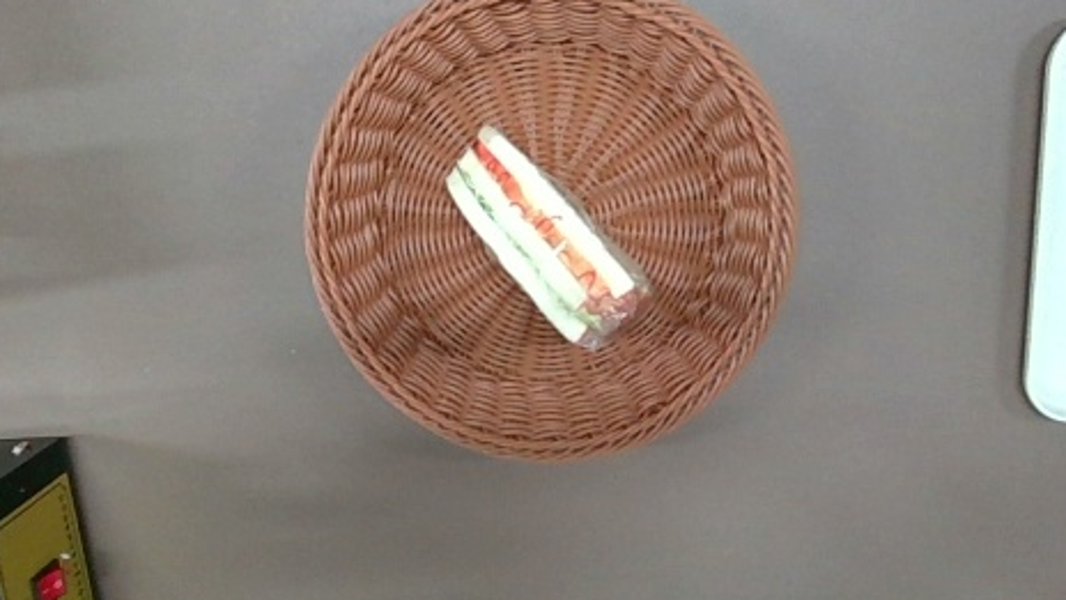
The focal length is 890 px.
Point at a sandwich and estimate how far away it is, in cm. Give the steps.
Pixel: (547, 240)
Opposite edges: (506, 270), (574, 205)
Size in pixels = √((574 − 506)² + (270 − 205)²) = 94 px
True size ≈ 5.2 cm
Distance from the camera = focal length × true size ÷ size in pixels = 890 × 5.2 ÷ 94 = 49.2 cm
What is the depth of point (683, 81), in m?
0.54
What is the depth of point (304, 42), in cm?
56.1
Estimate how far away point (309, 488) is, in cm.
63.6
